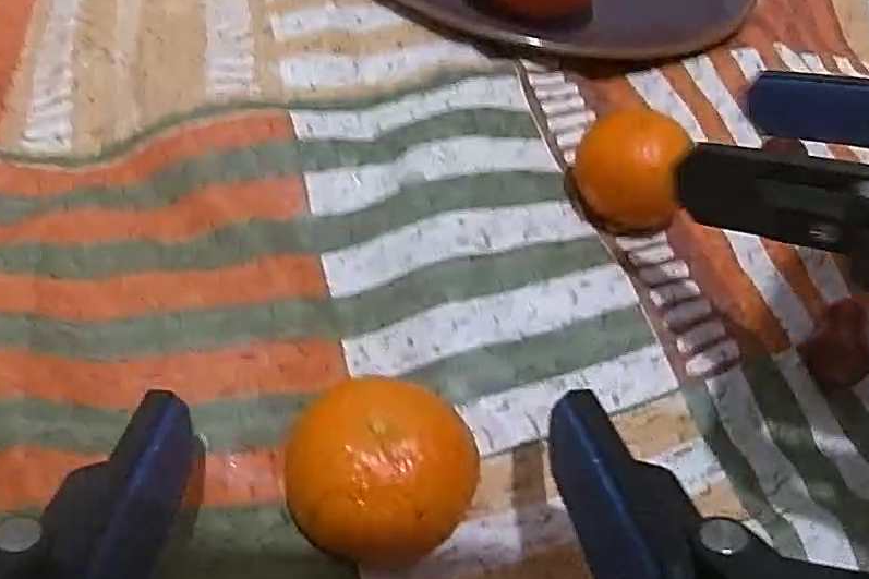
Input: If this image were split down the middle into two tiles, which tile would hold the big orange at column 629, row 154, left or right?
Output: right
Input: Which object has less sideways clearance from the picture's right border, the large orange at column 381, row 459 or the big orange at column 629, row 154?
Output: the big orange
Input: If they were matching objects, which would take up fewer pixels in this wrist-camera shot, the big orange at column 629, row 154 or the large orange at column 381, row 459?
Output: the big orange
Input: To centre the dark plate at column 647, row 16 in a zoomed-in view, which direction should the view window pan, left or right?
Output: right
